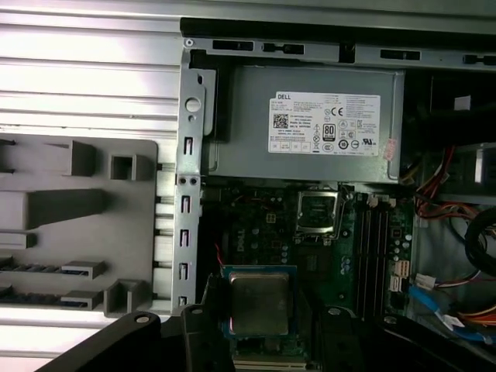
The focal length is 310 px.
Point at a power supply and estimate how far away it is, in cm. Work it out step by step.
Location: (310, 125)
Opposite edges: (229, 119), (400, 127)
Size in pixels = sqrt((400 - 229)**2 + (127 - 119)**2) = 171 px
Real size ~ 12.1 cm
Depth = focal length * real size / size in pixels = 310 * 12.1 / 171 = 21.9 cm
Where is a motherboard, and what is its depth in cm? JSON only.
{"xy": [263, 233], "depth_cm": 36.0}
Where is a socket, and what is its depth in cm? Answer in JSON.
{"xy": [318, 213], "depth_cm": 36.1}
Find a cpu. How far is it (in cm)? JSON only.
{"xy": [257, 301], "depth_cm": 15.3}
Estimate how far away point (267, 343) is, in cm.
36.1
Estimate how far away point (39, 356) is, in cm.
38.0
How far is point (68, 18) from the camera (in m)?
0.369
